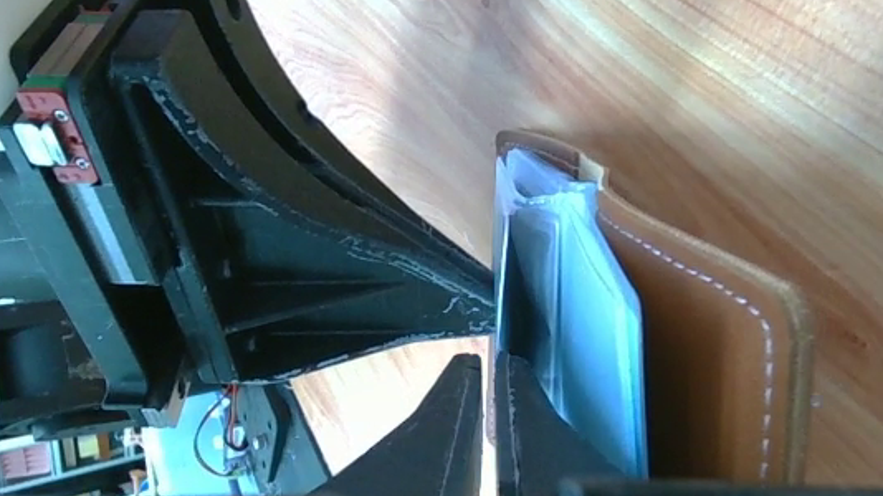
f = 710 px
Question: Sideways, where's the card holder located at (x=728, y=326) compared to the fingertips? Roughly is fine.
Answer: Right 4 centimeters

